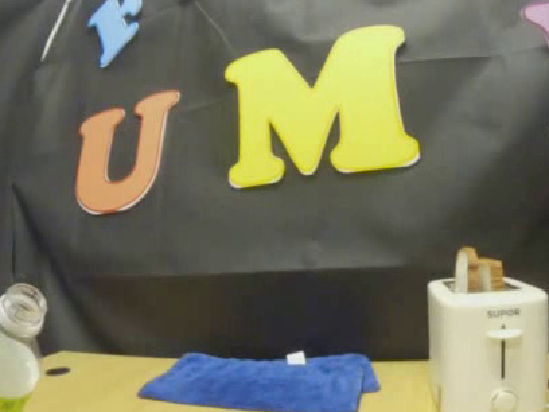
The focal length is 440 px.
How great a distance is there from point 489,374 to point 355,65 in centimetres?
65.0

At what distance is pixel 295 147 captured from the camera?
2.740 feet

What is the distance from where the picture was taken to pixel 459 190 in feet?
2.190

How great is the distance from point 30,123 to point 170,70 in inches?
26.38

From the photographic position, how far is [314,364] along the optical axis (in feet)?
2.326

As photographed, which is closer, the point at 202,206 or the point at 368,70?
the point at 368,70

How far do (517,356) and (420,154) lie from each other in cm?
42.6

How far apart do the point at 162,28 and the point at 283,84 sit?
20.13 inches

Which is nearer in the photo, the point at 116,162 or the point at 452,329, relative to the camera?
the point at 452,329

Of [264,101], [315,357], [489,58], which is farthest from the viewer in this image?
[264,101]

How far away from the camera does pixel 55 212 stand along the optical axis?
1.192 metres

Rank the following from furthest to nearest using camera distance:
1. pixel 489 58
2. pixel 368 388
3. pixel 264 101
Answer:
pixel 264 101 → pixel 489 58 → pixel 368 388

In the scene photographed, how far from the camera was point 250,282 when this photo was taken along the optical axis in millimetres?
834

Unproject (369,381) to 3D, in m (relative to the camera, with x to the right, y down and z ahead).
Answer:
(0.139, 0.292, 0.599)

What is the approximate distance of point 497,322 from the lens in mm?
397

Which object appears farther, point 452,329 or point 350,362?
point 350,362

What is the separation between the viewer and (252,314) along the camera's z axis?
832mm

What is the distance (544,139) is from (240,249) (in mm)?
587

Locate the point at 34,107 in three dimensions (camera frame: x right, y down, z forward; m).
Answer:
(-0.857, -0.463, 1.390)

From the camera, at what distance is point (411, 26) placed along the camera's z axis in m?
0.754

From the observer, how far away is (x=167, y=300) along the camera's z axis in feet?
3.068

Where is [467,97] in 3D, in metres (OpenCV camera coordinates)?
(0.303, -0.223, 0.677)

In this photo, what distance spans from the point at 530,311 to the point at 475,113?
0.414m
